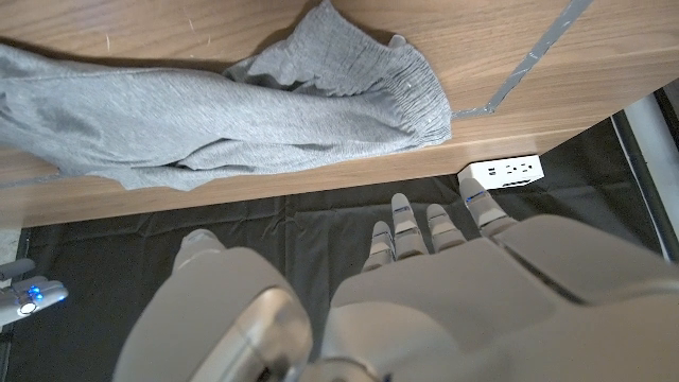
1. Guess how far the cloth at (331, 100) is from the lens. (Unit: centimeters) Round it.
20
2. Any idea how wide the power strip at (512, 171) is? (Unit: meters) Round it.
0.06
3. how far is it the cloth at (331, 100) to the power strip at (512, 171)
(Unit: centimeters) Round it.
48
